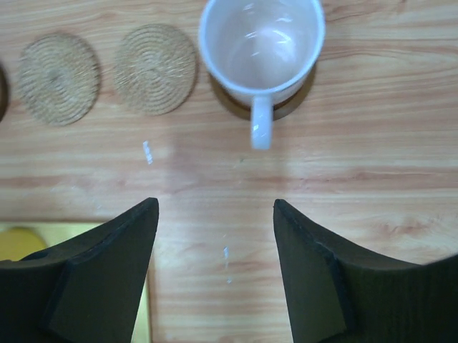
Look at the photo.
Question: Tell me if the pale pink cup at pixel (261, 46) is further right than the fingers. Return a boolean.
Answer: True

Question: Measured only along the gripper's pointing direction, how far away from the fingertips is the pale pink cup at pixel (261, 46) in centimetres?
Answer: 19.7 centimetres.

